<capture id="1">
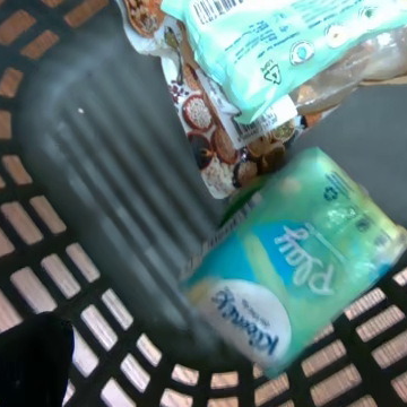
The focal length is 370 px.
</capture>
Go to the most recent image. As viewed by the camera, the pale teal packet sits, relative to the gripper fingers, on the right.
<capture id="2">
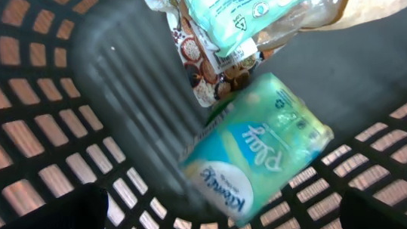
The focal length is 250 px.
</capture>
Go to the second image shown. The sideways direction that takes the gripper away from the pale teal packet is left.
